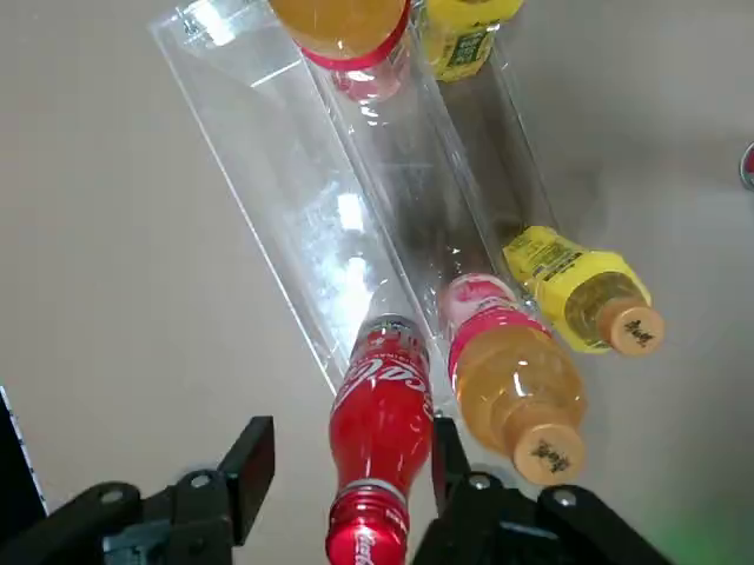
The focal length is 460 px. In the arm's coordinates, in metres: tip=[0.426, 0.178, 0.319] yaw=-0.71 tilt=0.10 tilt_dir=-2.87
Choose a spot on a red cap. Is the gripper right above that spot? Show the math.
Red cap: at (368, 540)
Going straight down, the gripper lands at: (381, 326)
Gap right in the picture ≈ 0.006 m, ignoring height (the point only appears left of the landing spot because of the viewpoint)
Gap up in the picture ≈ -0.028 m
Picture right, in the arm's axes = (cos(yaw), sin(yaw)) = (cos(-0.71), sin(-0.71)) = (0.758, -0.652)
Picture up, in the arm's axes = (-sin(yaw), cos(yaw)) = (0.652, 0.758)
Move = gap right × picture right + gap up × picture up = 0.006 × (0.758, -0.652) + (-0.028) × (0.652, 0.758) = (-0.014, -0.025) m
New position = tip + move = (0.426, 0.178) + (-0.014, -0.025) = (0.412, 0.153) m
Distance to move = √((-0.014)² + (-0.025)²) = 0.029 m
Lined up (within 0.02 m)? 0.029 ≥ 0.02, so no
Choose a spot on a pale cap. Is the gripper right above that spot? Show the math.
Pale cap: at (548, 452)
Going straight down, the gripper lands at: (381, 326)
Gap right in the picture ≈ 0.074 m
Gap up in the picture ≈ -0.022 m
Picture right, in the arm's axes = (cos(yaw), sin(yaw)) = (cos(-0.71), sin(-0.71)) = (0.758, -0.652)
Picture up, in the arm's axes = (-sin(yaw), cos(yaw)) = (0.652, 0.758)
Move = gap right × picture right + gap up × picture up = 0.074 × (0.758, -0.652) + (-0.022) × (0.652, 0.758) = (0.042, -0.065) m
New position = tip + move = (0.426, 0.178) + (0.042, -0.065) = (0.468, 0.113) m
Distance to move = √(0.042² + (-0.065)²) = 0.077 m
Lined up (within 0.02 m)? 0.077 ≥ 0.02, so no
